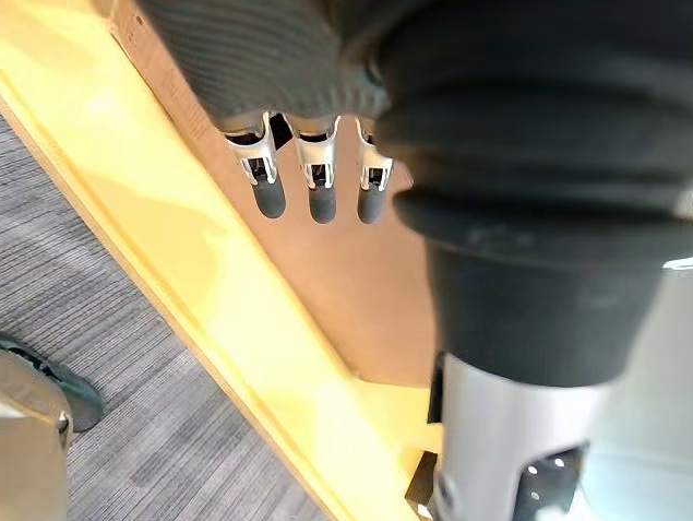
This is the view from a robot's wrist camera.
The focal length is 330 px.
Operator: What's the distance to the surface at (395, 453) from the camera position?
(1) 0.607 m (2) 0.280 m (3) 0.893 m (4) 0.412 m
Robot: 1
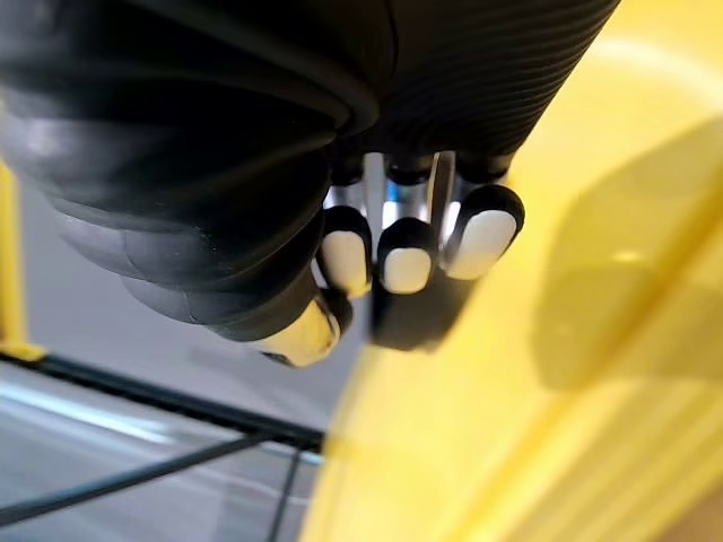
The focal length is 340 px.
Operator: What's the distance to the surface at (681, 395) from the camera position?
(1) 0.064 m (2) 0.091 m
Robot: 2
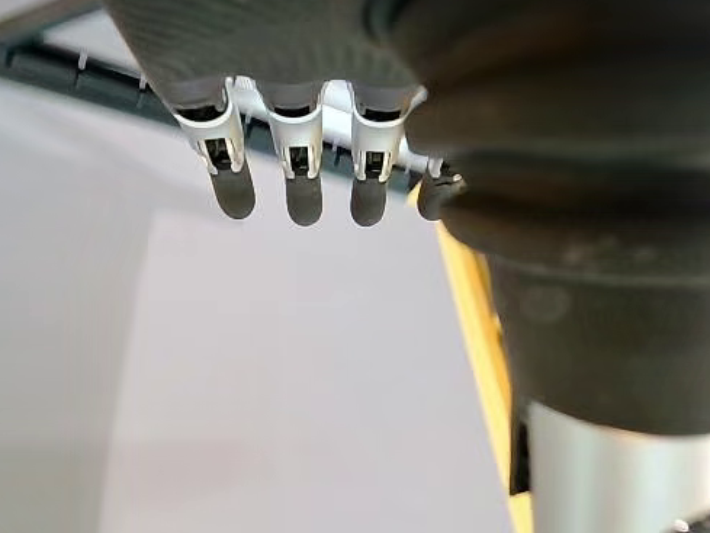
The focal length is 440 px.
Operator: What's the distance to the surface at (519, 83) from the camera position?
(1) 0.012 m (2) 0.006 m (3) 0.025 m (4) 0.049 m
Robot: 4
